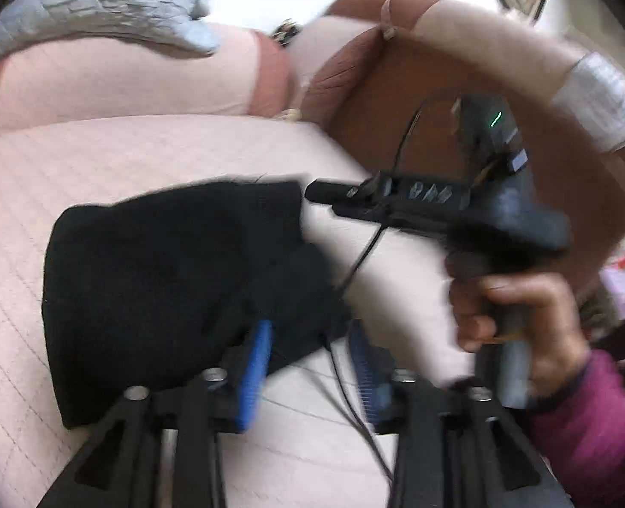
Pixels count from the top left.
- Point (296, 434) closer than 9 inches to the lens?
Options: Yes | No
- Yes
- Please identify which of point (144, 403) and point (207, 75) is nearest the camera.
Options: point (144, 403) | point (207, 75)
- point (144, 403)
- Which one is more distant from the lens: point (327, 52) or point (377, 446)?
Options: point (377, 446) | point (327, 52)
- point (327, 52)
- Tell me if point (507, 234) is nearer to the camera than 1.9 inches.
Options: No | Yes
- No
- Point (496, 336) is less than 10 inches from camera, true?
Options: No | Yes
- Yes
